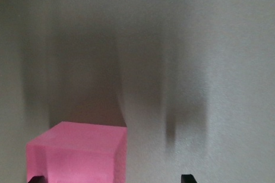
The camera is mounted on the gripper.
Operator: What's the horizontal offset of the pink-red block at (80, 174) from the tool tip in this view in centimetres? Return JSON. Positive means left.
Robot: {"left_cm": 2}
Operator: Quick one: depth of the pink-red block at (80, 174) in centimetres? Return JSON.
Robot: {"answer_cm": 14}
